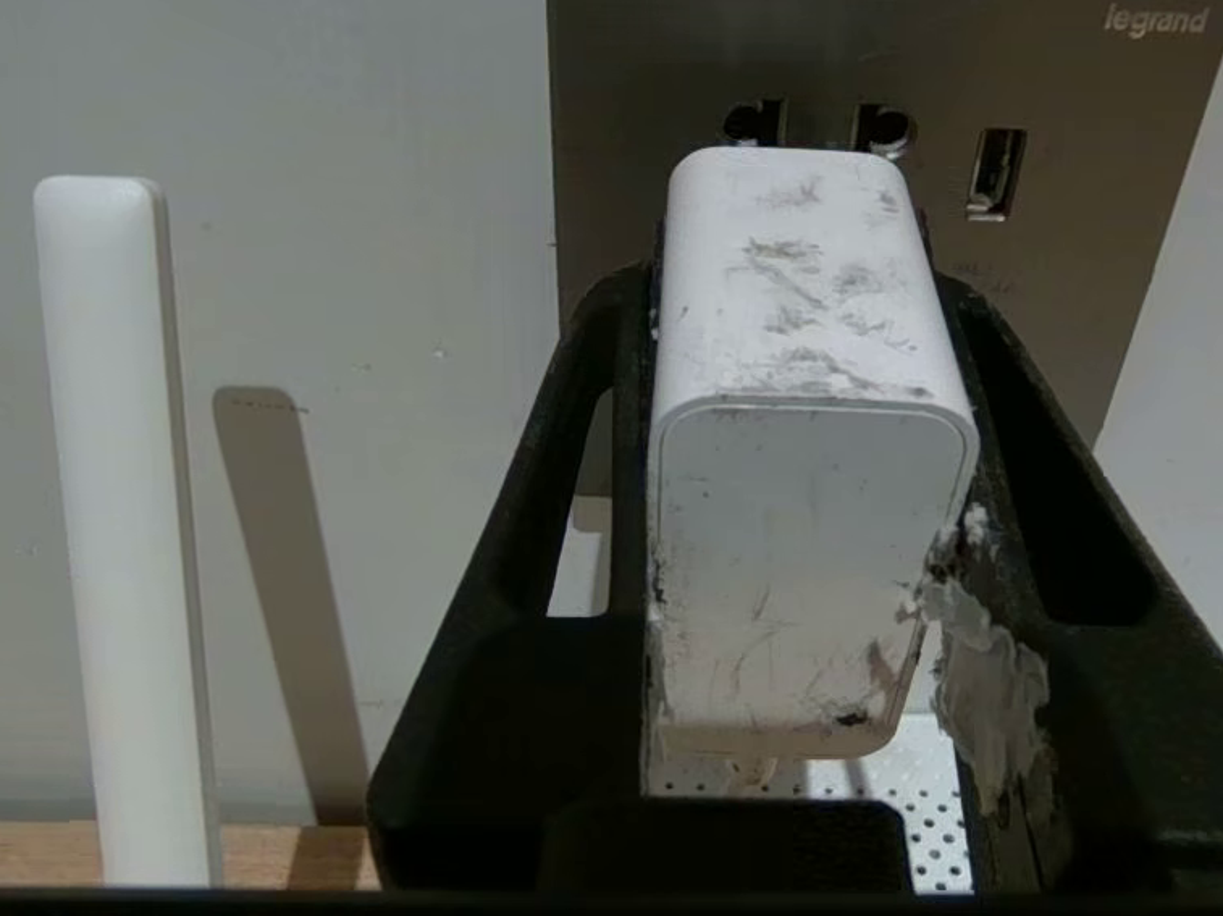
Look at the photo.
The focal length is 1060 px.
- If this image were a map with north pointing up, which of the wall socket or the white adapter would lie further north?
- The wall socket.
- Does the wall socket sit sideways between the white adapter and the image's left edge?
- No.
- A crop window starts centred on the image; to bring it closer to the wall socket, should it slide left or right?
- Right.
